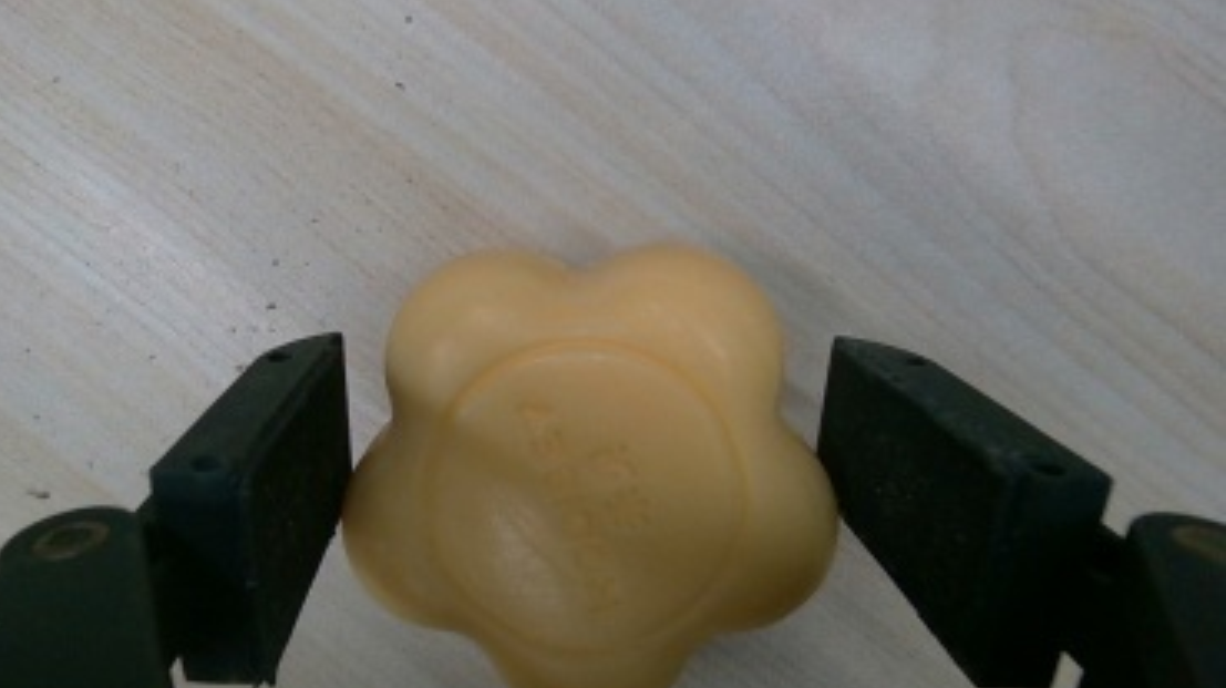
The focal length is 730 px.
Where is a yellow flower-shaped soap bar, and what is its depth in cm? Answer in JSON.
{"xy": [593, 500], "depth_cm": 7.3}
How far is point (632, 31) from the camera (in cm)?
11.4
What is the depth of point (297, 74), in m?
0.118
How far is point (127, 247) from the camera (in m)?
0.123
